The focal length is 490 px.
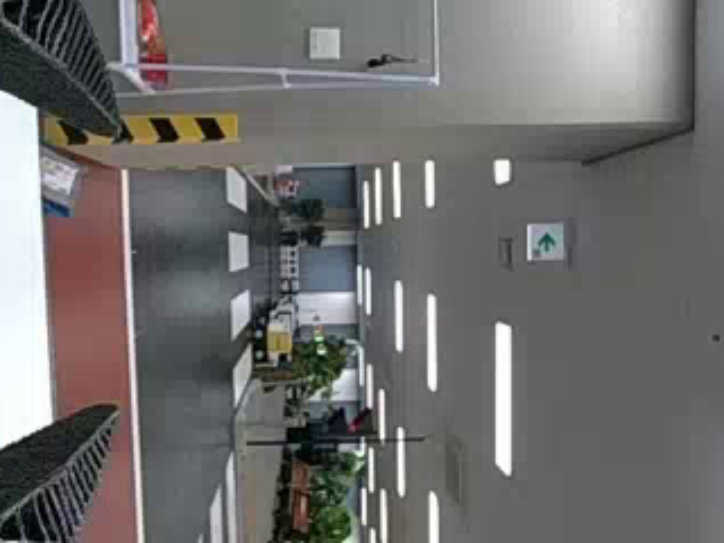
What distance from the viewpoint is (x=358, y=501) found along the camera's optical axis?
13492 mm

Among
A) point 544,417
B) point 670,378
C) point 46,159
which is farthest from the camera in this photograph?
point 544,417

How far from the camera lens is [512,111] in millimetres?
2068

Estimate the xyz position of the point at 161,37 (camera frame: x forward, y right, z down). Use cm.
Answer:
(192.1, -81.7, -95.7)

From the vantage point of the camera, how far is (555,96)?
2.081 meters

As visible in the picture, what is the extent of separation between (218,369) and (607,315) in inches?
167.20

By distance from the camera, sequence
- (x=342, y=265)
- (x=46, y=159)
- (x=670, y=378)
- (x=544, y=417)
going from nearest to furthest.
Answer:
(x=46, y=159) < (x=670, y=378) < (x=544, y=417) < (x=342, y=265)

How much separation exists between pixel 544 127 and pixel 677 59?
1.939 ft

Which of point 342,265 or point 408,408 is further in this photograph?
point 342,265

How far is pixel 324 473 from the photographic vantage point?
12104 mm

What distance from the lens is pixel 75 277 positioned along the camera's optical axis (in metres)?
2.163

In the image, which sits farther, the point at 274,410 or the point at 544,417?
the point at 274,410

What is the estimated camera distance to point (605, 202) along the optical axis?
2.806 metres

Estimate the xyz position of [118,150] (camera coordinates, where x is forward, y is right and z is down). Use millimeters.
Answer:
(2200, -1142, -569)

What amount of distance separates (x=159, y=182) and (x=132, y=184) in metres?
0.601

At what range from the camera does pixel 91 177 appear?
2.354 meters

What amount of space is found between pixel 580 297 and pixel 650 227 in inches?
28.55

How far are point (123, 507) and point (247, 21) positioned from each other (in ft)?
8.576

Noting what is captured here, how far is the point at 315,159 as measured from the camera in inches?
103.66

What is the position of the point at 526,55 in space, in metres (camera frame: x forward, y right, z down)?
(2.057, 0.666, -0.886)

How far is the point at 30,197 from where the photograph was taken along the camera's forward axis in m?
0.465

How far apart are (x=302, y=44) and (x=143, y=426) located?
2.479m

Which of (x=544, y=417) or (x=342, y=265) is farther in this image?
(x=342, y=265)
